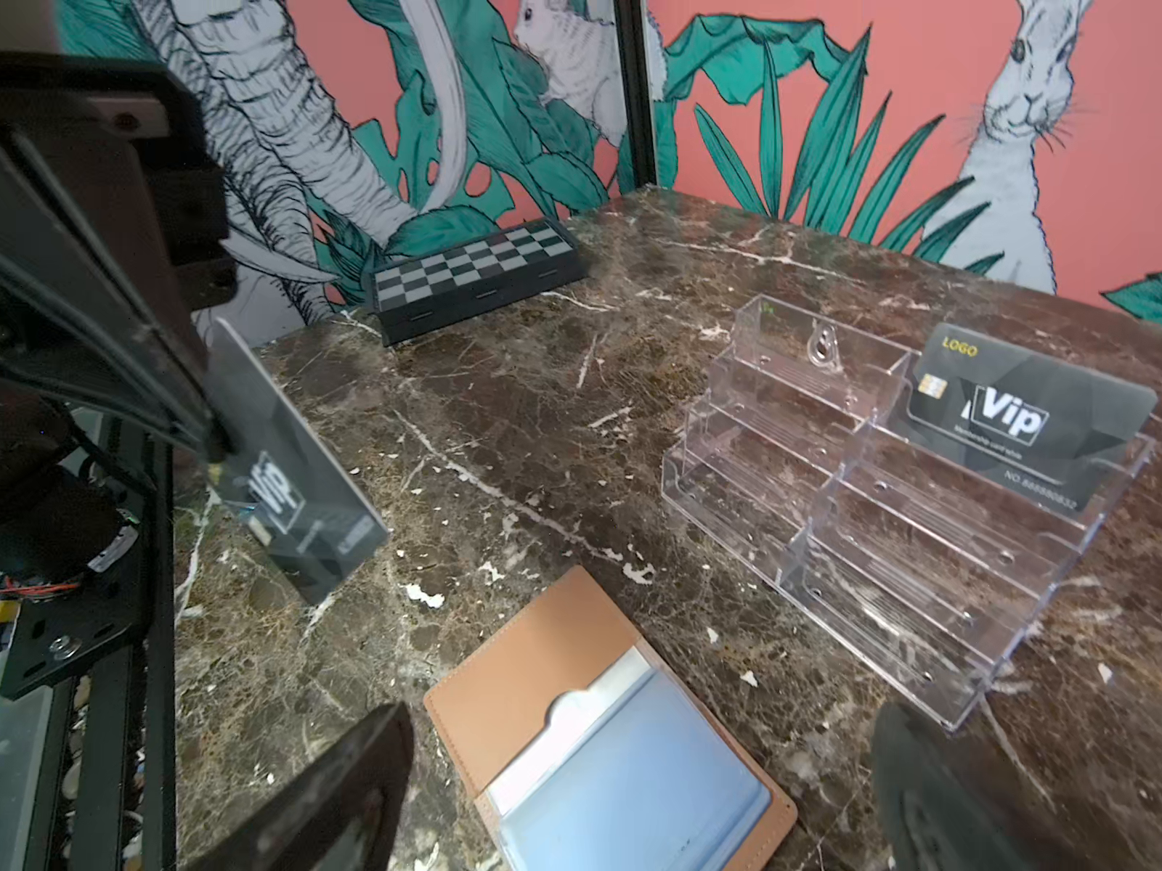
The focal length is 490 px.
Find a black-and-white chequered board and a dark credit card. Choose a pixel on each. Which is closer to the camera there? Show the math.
Black-and-white chequered board: pixel (510, 249), depth: about 59.6 cm
Dark credit card: pixel (1028, 419), depth: about 22.0 cm
Compare the depths: 22.0 < 59.6
Closer: dark credit card
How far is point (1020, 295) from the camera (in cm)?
45.3
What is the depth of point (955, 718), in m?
0.22
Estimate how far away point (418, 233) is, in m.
0.68
